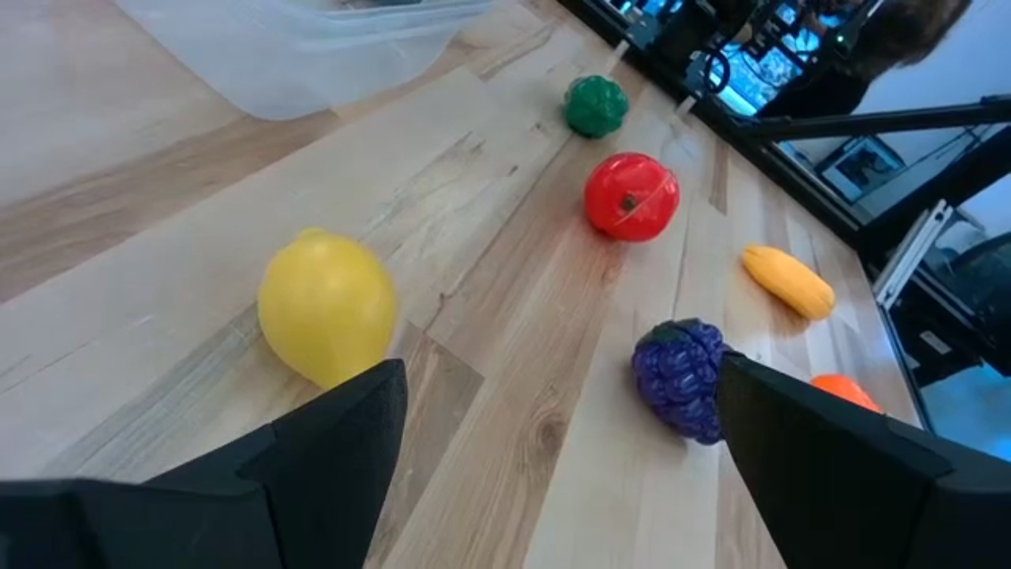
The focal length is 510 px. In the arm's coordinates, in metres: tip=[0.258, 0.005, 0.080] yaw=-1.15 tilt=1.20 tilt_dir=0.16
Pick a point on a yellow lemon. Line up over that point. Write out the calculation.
Yellow lemon: pixel (327, 299)
Going straight down, the gripper lands at: (388, 515)
Gap right in the image ≈ -0.044 m
Gap up in the image ≈ 0.043 m
Image right, in the arm's axes = (cos(yaw), sin(yaw)) = (cos(-1.15), sin(-1.15)) = (0.408, -0.913)
Image up, in the arm's axes = (-sin(yaw), cos(yaw)) = (0.913, 0.408)
Move = gap right × image right + gap up × image up = -0.044 × (0.408, -0.913) + 0.043 × (0.913, 0.408) = (0.021, 0.058) m
New position = tip + move = (0.258, 0.005) + (0.021, 0.058) = (0.279, 0.063) m
Distance to move = √(0.021² + 0.058²) = 0.062 m
Lined up already (within 0.02 m)? 0.062 ≥ 0.02, so no
